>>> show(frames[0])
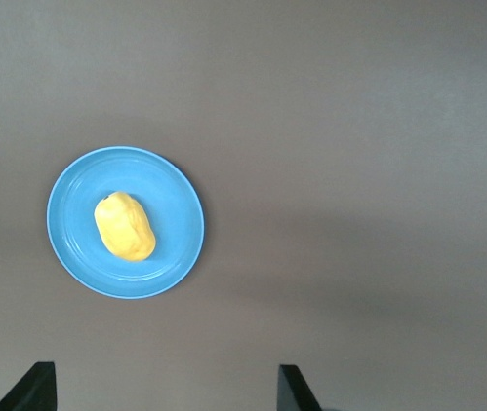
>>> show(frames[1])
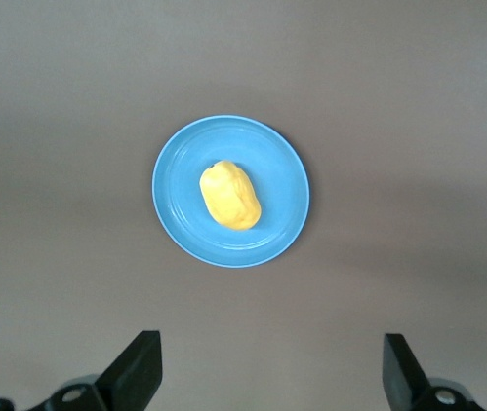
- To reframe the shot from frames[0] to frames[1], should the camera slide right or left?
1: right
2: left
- 2
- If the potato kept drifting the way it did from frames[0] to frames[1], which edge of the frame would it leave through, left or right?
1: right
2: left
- 1
